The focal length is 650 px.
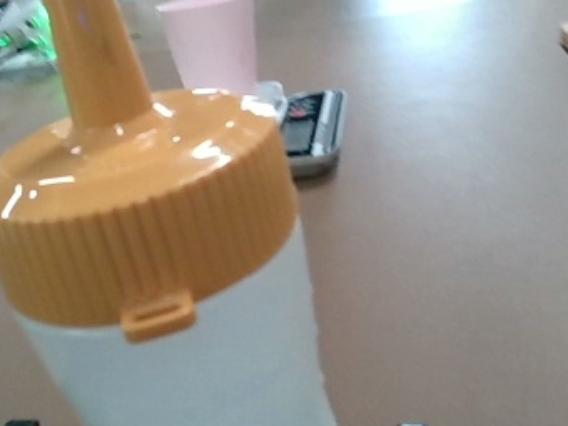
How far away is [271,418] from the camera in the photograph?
106 millimetres

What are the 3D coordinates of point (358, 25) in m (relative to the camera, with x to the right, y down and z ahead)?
(0.097, -0.245, 0.844)

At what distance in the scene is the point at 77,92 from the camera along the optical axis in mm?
100

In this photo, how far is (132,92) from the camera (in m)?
0.100

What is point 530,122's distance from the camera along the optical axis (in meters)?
0.471

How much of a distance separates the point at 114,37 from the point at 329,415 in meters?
0.083

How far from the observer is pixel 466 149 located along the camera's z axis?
45.1 cm

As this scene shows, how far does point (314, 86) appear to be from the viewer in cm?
65.0

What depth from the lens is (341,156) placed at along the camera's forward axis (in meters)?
0.481

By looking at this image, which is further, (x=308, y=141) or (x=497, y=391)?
(x=308, y=141)

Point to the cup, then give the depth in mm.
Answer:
[209,40], 492 mm

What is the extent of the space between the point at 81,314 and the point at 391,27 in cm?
76.9

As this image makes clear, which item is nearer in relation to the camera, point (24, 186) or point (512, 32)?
point (24, 186)

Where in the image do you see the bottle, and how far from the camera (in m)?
[187, 353], 0.092 m

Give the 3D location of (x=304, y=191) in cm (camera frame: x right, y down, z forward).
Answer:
(1.4, -1.5, 44.1)

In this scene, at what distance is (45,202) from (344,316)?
0.240m

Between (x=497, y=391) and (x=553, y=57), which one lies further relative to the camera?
(x=553, y=57)

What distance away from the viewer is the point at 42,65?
1027 millimetres

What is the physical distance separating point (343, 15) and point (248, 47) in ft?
1.454
